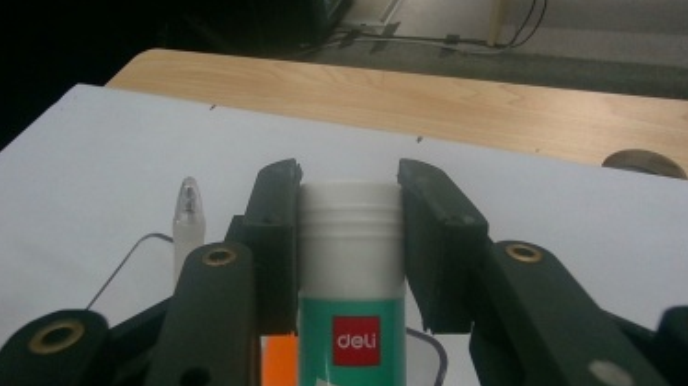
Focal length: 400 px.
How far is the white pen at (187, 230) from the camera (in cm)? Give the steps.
True size ≈ 1.1 cm
Endpoints: (173, 230), (205, 230)
Apparent size = 205 − 173 = 32 px
Distance from the camera = focal length × true size ÷ apparent size = 400 × 1.1 ÷ 32 = 13.8 cm
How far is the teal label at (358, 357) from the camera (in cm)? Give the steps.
True size ≈ 2.3 cm
Endpoints: (300, 357), (403, 357)
Apparent size = 403 − 300 = 103 px
Distance from the camera = focal length × true size ÷ apparent size = 400 × 2.3 ÷ 103 = 8.9 cm
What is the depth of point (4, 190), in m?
0.371
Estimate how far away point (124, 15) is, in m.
1.176
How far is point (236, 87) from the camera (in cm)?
43.4
